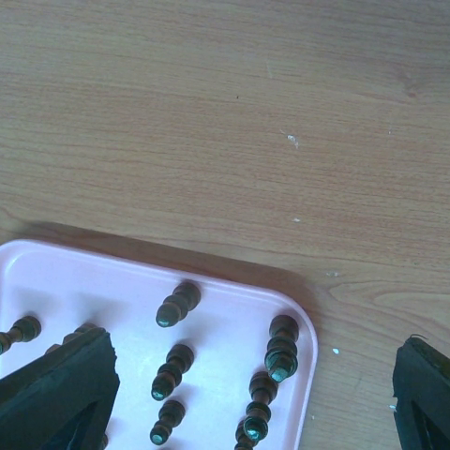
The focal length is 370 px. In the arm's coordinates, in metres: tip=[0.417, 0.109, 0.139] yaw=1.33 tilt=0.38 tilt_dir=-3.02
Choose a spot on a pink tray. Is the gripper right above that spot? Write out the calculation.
Pink tray: at (70, 288)
Where the gripper would land: (288, 261)
Offset right in the picture ≈ -0.142 m
Offset up in the picture ≈ -0.022 m
Picture right, in the arm's axes = (cos(yaw), sin(yaw)) = (cos(1.33), sin(1.33)) = (0.238, 0.971)
Picture up, in the arm's axes = (-sin(yaw), cos(yaw)) = (-0.971, 0.238)
Move = offset right × picture right + offset up × picture up = -0.142 × (0.238, 0.971) + (-0.022) × (-0.971, 0.238) = (-0.012, -0.143) m
Goal = tip + move = (0.417, 0.109) + (-0.012, -0.143) = (0.405, -0.034) m
Distance to move = √((-0.012)² + (-0.143)²) = 0.144 m
Lined up (within 0.02 m)? 0.144 ≥ 0.02, so no
